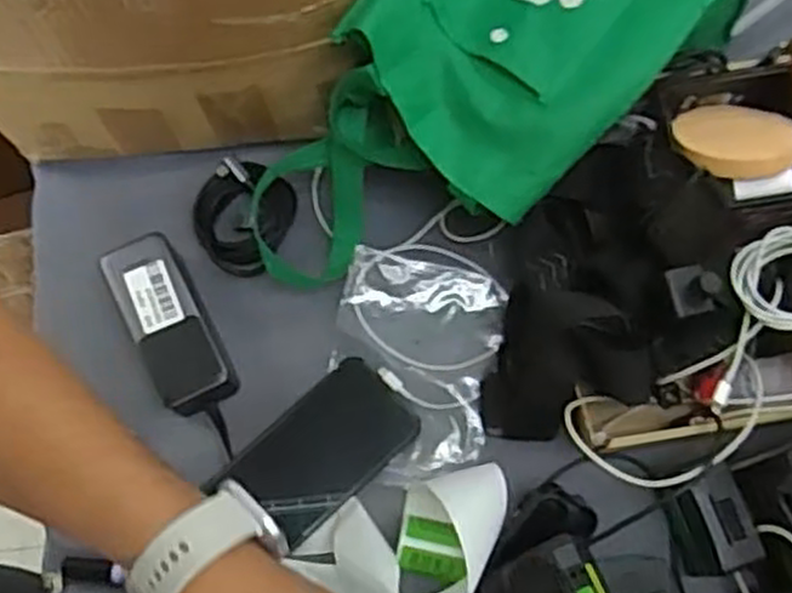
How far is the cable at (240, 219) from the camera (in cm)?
67.3
